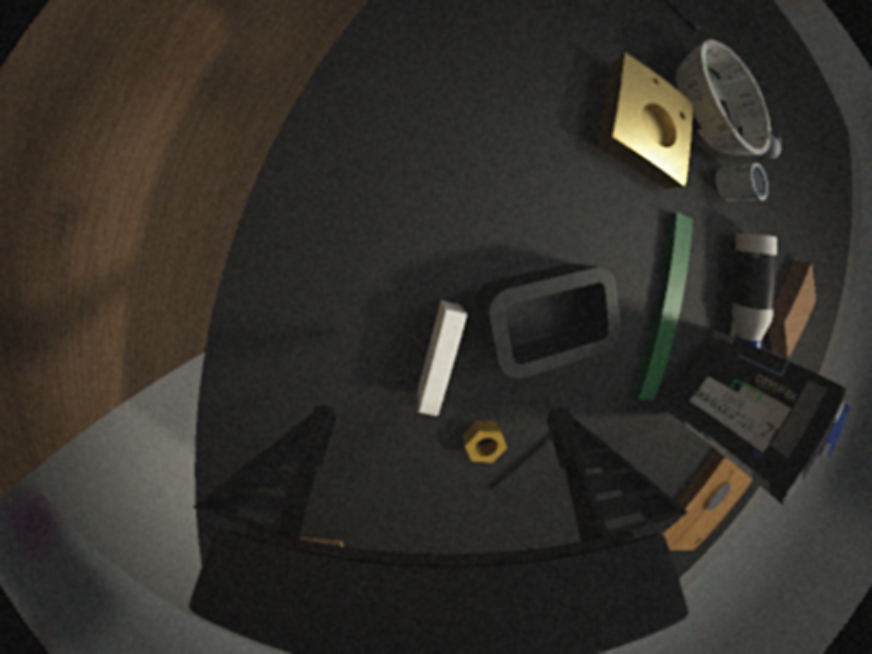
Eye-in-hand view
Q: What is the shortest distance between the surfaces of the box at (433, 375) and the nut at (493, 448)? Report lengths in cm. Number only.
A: 3.6
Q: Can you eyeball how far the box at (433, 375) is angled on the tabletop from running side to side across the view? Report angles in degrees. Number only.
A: 76
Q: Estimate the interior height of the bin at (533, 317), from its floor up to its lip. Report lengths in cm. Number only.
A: 2.7
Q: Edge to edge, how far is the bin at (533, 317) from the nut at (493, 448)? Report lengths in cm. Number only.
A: 4.8
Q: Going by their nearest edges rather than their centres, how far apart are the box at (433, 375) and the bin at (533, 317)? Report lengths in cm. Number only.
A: 1.1
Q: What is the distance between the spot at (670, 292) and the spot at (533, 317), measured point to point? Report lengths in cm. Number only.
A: 11.4
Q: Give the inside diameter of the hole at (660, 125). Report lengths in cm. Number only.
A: 3.4
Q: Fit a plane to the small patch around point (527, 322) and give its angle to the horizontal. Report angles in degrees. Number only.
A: 0
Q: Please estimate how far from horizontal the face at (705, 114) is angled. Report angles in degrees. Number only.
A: 82
